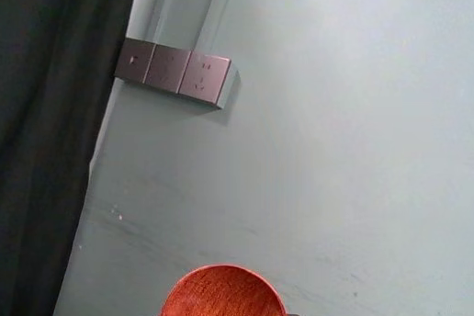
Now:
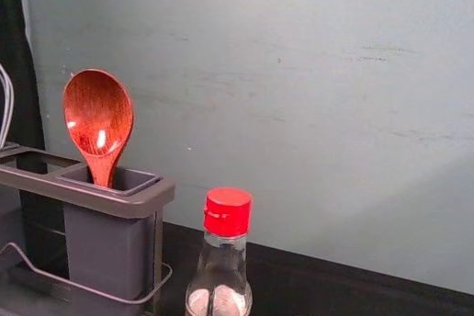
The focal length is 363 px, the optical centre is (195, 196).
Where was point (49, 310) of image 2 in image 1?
out of view
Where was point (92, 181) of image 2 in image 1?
out of view
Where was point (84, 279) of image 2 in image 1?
out of view
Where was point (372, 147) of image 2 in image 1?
out of view
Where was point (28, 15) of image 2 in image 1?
[100, 147]
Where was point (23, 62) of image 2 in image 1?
[76, 191]
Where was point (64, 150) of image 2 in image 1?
[83, 287]
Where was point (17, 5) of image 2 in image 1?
[93, 137]
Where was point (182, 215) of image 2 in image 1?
out of view
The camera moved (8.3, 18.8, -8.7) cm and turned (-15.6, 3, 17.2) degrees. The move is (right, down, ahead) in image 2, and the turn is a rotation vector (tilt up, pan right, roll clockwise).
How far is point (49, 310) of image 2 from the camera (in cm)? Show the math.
Match in image 1: out of view, so can't triangulate
Depth ≈ 35.2 cm
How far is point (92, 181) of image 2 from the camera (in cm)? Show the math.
Match in image 1: out of view, so can't triangulate
Depth ≈ 29.9 cm
